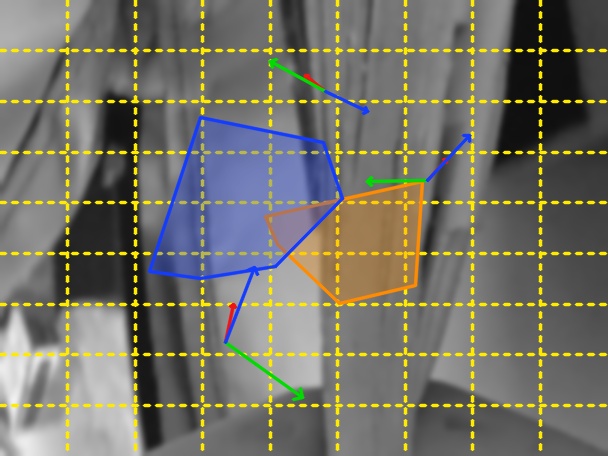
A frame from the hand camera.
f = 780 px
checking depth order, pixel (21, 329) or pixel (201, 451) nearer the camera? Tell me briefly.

I'd say pixel (201, 451).

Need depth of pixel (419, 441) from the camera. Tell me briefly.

Approximately 7.8 cm.

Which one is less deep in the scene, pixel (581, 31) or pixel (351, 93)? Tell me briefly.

Pixel (351, 93) is the nearer one.

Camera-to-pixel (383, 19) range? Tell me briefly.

Roughly 6.6 cm.

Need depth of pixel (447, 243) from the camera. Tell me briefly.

I'd say 7.4 cm.

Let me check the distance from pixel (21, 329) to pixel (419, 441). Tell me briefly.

My estimate is 56.0 cm.

